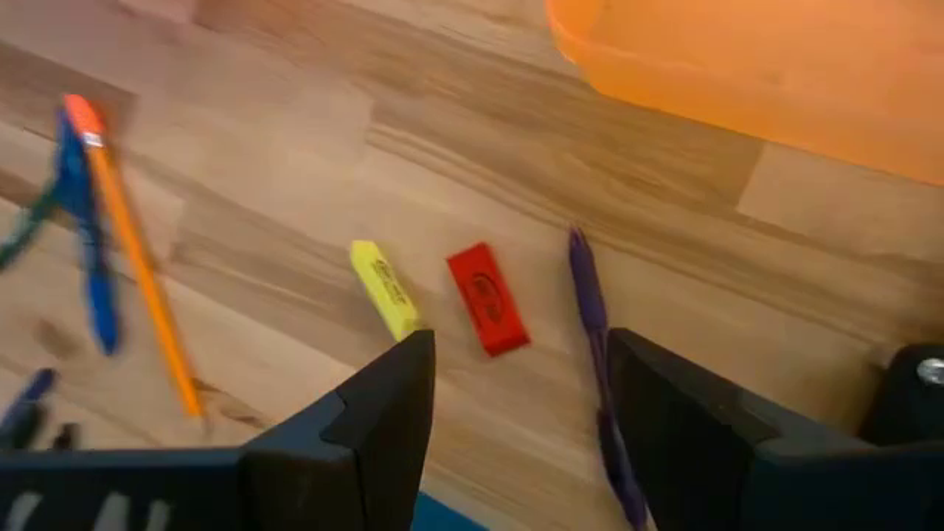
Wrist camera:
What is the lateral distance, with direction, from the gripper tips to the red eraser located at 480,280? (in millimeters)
Left 11 mm
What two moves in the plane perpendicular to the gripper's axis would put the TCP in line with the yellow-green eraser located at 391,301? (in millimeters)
Left 52 mm, down 37 mm
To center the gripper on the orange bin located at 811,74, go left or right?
Right
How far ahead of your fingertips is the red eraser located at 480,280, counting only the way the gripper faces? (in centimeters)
10 cm
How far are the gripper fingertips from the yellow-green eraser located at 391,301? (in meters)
0.12 m
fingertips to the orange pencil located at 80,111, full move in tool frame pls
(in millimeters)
Left 235 mm, up 44 mm, forward 181 mm
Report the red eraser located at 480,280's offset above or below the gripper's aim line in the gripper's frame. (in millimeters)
Down 26 mm
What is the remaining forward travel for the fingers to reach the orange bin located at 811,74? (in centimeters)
11 cm
